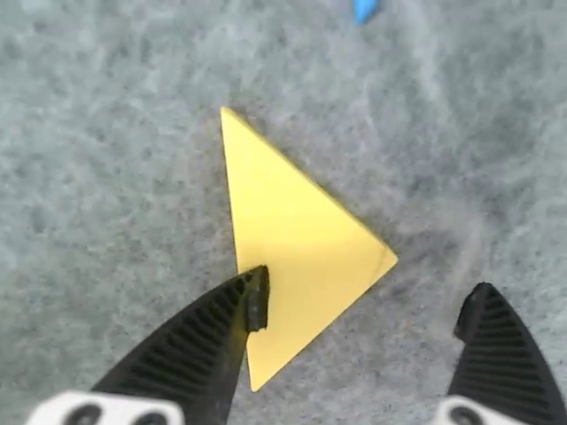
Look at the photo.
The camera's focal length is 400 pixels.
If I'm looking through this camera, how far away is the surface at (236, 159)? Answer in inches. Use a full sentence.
The distance from the camera to the surface at (236, 159) comes out to 4.3 inches.
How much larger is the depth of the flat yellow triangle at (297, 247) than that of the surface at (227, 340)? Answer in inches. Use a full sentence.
How much farther the flat yellow triangle at (297, 247) is than the surface at (227, 340) from the camera: 1.0 inches.
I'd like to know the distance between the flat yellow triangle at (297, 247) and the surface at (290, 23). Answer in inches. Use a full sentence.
The vector from the flat yellow triangle at (297, 247) to the surface at (290, 23) has a length of 2.4 inches.
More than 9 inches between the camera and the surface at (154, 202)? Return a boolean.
false
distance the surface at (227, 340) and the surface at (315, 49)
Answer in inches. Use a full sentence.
The segment joining the surface at (227, 340) and the surface at (315, 49) has a length of 3.0 inches.
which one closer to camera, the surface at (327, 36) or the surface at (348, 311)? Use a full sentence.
In the depth comparison of the surface at (327, 36) and the surface at (348, 311), the closer one is the surface at (327, 36).
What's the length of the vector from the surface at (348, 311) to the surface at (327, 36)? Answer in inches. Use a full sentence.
The segment joining the surface at (348, 311) and the surface at (327, 36) has a length of 3.5 inches.
